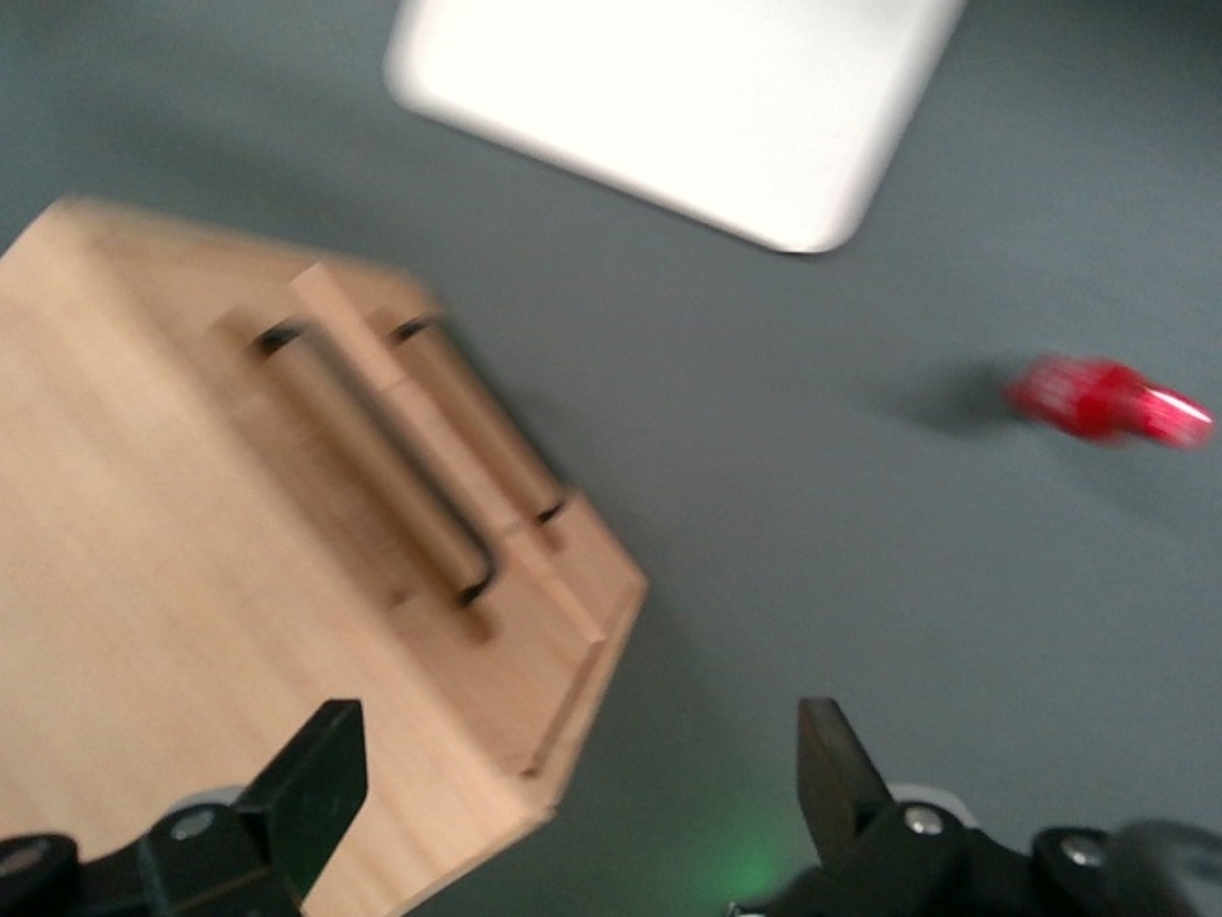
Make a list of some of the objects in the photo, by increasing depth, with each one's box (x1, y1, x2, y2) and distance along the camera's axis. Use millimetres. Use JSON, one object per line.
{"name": "wooden drawer box", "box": [0, 201, 645, 917], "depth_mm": 303}
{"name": "red bottle", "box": [1006, 355, 1212, 449], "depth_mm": 477}
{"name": "white tray", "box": [386, 0, 962, 252], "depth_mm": 546}

